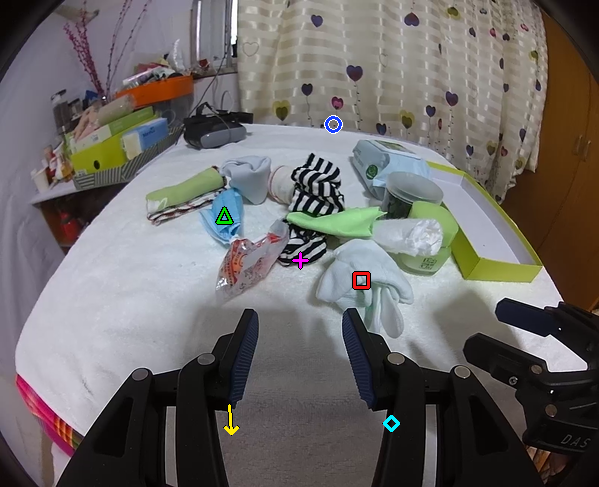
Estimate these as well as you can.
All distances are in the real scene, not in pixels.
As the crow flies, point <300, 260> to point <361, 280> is 7.3 cm.
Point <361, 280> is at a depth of 14.0 cm.
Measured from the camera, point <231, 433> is 10.6 cm away.
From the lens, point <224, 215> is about 20.9 cm away.
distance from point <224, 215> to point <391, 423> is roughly 20.6 cm
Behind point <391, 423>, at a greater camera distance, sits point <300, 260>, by 15.3 cm.
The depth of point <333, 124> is 72.7 cm.
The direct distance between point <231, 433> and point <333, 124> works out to 86.1 cm.
